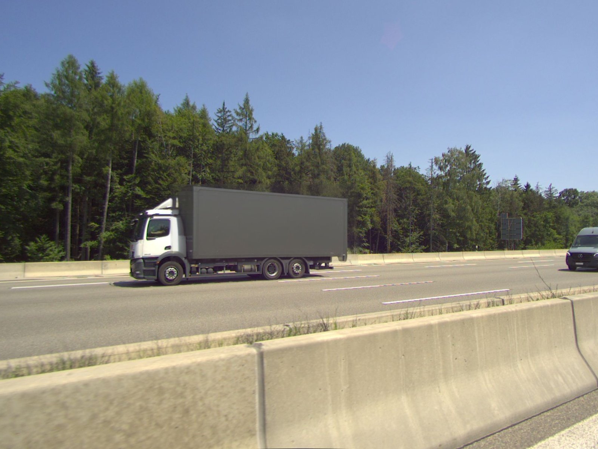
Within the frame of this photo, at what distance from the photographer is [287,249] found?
18.0 m

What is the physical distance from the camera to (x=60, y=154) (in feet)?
159

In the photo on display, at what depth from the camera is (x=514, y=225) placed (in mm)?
44216

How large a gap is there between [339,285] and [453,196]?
208ft

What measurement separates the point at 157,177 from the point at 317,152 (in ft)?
78.8

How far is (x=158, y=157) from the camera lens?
46.3m

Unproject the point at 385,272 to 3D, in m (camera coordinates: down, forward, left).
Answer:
(2.42, 19.15, -4.50)

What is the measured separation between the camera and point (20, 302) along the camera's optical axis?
10413mm

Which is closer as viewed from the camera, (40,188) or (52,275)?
(52,275)

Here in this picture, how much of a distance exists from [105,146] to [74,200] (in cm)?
1997

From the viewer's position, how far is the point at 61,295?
11.8 meters

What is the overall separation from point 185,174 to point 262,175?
1130 centimetres

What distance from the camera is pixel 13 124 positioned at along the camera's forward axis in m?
41.6

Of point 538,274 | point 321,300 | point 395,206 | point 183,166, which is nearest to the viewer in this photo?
point 321,300

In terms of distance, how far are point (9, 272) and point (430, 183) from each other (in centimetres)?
6527

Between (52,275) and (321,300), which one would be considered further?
(52,275)

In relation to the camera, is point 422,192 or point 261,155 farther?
point 422,192

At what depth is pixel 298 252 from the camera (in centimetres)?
1907

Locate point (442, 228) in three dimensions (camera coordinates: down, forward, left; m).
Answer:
(0.86, 74.96, -29.49)

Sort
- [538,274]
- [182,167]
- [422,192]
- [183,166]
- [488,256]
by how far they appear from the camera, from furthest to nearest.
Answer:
[422,192], [182,167], [183,166], [488,256], [538,274]

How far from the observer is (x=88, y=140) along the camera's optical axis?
46.4 meters

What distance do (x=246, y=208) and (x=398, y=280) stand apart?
24.3ft

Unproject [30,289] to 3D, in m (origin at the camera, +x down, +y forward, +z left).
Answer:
(2.25, 13.48, 9.72)
